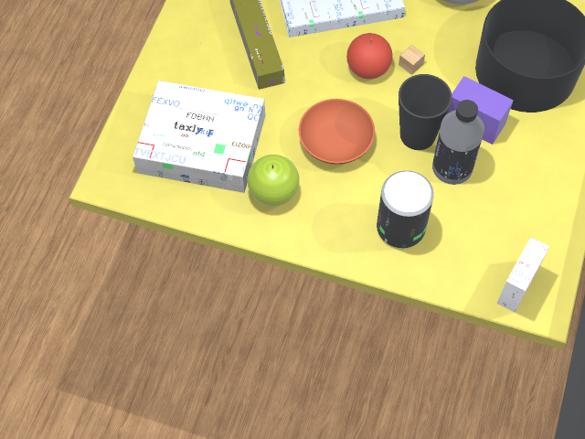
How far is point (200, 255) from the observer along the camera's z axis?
2515mm

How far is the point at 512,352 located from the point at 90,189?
1.24 m

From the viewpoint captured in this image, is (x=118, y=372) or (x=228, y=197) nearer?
(x=228, y=197)

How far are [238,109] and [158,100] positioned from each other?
0.412 ft

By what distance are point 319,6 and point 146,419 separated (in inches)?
43.46

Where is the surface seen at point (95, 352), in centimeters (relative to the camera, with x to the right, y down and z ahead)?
(-46.9, 31.7, 239.8)

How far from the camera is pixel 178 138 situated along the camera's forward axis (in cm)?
153.6

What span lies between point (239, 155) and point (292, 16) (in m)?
0.30

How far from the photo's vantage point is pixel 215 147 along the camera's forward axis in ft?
5.01

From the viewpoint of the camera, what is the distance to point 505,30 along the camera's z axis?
167.6cm

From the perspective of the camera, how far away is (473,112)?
55.87 inches

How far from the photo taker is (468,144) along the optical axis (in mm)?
1450

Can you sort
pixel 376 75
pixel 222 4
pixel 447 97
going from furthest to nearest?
pixel 222 4
pixel 376 75
pixel 447 97

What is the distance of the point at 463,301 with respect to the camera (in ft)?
4.79

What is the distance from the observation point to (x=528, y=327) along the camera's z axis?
1440 millimetres

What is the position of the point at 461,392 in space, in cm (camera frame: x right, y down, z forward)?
(39.3, 40.3, 234.4)

